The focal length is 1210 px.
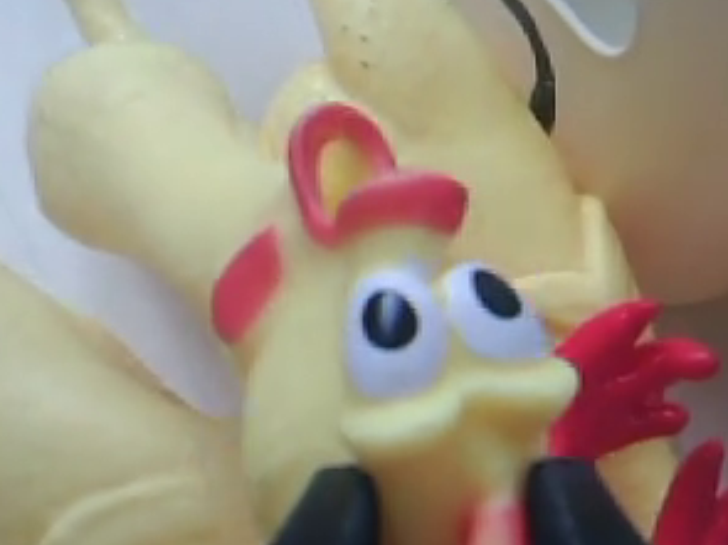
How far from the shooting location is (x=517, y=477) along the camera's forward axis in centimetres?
11.3

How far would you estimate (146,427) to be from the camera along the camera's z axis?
0.235 meters

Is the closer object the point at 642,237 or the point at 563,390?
the point at 563,390

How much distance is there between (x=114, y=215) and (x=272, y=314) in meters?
0.085

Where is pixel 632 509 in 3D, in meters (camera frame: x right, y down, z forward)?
(0.062, 0.055, 0.281)

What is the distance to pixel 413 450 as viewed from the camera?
11.1 cm

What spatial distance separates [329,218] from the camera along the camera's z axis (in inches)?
5.35

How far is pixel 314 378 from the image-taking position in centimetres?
12.7

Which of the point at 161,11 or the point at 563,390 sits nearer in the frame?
the point at 563,390

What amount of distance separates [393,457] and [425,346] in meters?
0.011

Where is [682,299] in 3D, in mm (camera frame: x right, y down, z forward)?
(93, 8, 352)

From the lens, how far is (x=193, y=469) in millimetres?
230

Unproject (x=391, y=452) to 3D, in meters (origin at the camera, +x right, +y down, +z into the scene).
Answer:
(0.003, 0.016, 0.111)

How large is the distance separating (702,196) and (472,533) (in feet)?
0.666

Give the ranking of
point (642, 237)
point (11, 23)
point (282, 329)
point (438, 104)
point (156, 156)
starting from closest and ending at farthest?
point (282, 329) < point (156, 156) < point (438, 104) < point (642, 237) < point (11, 23)

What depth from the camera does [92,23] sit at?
312 mm

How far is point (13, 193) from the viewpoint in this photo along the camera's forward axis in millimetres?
357

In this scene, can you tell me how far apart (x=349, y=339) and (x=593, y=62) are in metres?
0.186

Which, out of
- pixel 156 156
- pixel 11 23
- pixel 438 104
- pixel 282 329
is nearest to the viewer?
pixel 282 329

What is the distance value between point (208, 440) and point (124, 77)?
70 millimetres

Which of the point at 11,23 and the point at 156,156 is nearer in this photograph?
the point at 156,156

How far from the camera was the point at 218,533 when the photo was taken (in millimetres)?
226

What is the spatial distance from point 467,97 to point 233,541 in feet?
0.411
